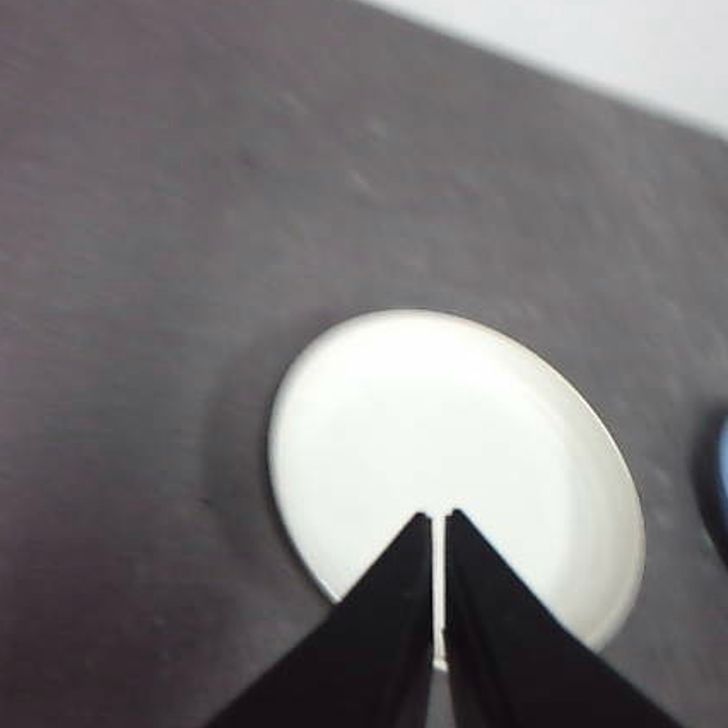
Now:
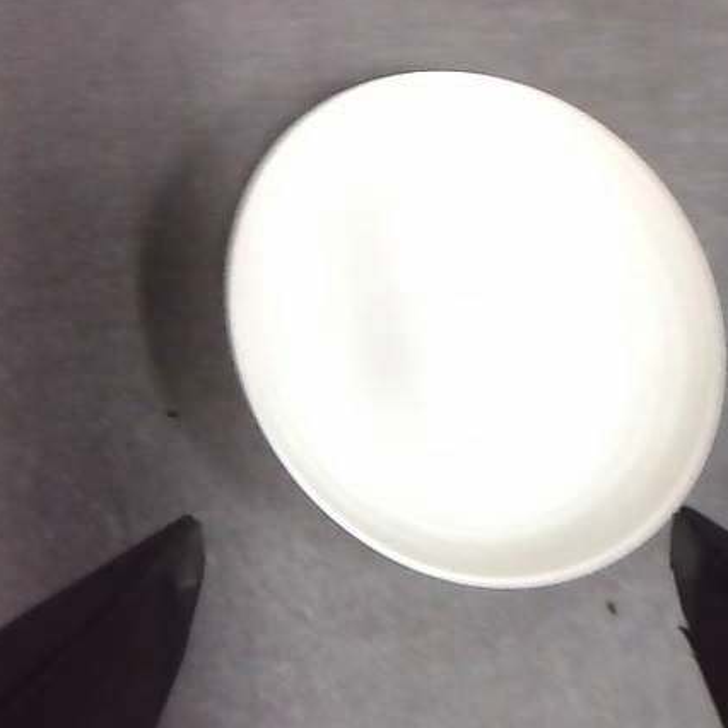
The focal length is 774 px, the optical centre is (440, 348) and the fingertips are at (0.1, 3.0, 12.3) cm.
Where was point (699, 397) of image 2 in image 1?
[624, 549]
